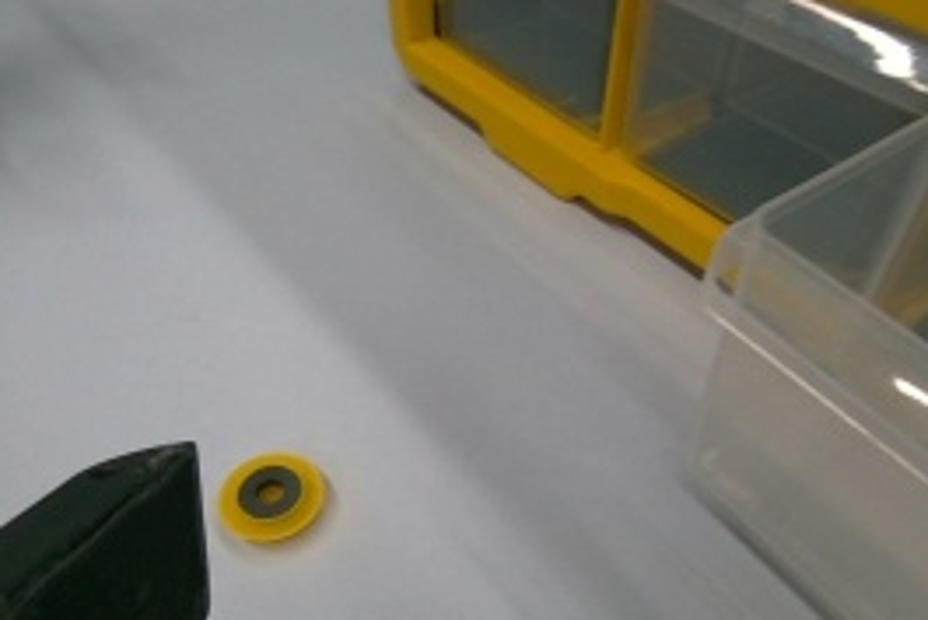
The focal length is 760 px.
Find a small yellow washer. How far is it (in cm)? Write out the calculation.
Location: (271, 502)
Edge pixels: (222, 497), (323, 497)
Size in the image = 323 - 222 = 101 px
Physical size ≈ 2.9 cm
Depth = focal length * physical size / size in the image = 760 * 2.9 / 101 = 21.8 cm
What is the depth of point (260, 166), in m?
0.330
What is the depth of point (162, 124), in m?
0.351
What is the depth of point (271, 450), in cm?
23.3
